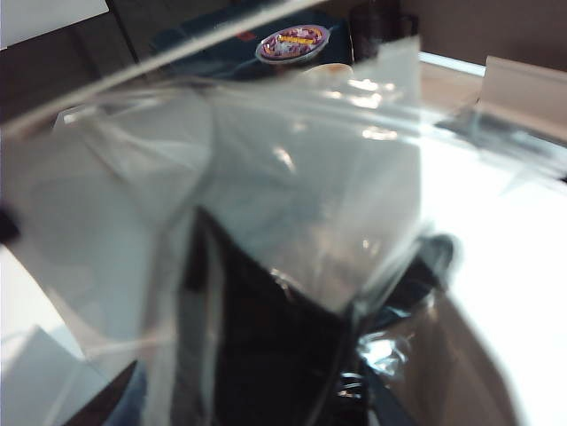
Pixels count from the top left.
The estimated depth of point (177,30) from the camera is 0.782 meters.
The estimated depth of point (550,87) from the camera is 0.453 meters.
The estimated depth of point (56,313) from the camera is 0.407 meters.
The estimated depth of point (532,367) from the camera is 0.270 meters.
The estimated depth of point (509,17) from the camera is 0.489 meters.
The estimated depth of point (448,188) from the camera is 0.422 meters.
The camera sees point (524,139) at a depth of 0.457 meters.
